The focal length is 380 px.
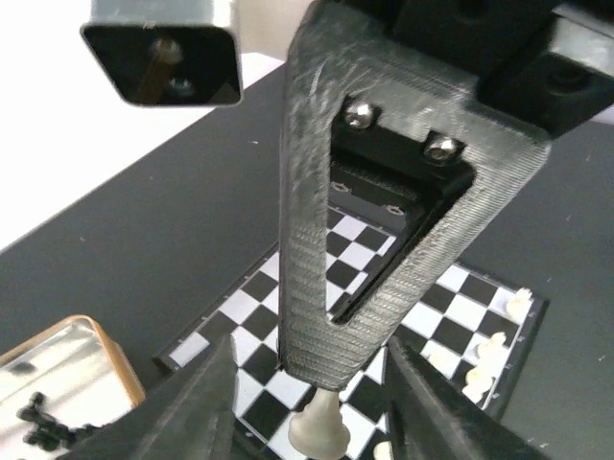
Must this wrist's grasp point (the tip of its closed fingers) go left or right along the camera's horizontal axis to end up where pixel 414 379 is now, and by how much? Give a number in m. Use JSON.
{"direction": "right", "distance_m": 0.020}

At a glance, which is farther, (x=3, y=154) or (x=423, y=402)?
(x=3, y=154)

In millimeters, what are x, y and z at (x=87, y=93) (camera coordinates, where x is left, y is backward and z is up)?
(323, -545, 204)

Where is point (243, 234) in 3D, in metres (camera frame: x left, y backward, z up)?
(0.084, -0.485, -0.002)

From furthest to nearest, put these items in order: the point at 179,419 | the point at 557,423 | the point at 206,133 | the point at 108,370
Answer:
the point at 206,133, the point at 108,370, the point at 557,423, the point at 179,419

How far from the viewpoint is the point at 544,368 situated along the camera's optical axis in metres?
0.34

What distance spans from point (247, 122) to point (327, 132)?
2.084 feet

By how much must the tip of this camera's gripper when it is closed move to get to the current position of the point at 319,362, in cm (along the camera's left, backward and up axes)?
(-0.2, 0.9, 0.3)

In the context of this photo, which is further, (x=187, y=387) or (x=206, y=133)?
(x=206, y=133)

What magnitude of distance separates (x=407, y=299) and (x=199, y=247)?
16.54 inches

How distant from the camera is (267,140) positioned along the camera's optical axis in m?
0.63

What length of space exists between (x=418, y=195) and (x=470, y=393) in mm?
270

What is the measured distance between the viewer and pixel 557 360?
1.125 ft

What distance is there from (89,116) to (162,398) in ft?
2.02

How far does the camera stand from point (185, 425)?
0.07 metres

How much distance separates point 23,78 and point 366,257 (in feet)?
1.59

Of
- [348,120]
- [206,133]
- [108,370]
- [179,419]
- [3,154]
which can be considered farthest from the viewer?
[206,133]

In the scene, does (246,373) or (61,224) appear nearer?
(246,373)

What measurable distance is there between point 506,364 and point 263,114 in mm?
559

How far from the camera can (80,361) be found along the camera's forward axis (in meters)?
0.38

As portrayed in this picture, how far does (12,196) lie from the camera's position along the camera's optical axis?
20.25 inches

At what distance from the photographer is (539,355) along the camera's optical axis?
34.8 centimetres

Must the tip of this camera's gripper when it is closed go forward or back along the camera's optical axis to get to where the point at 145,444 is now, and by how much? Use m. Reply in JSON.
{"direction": "back", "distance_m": 0.044}

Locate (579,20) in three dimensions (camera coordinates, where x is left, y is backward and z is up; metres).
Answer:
(-0.051, -0.070, 0.040)

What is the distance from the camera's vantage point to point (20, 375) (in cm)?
35.3

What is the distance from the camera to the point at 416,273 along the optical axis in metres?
0.09

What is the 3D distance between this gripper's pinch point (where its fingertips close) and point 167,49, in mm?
93
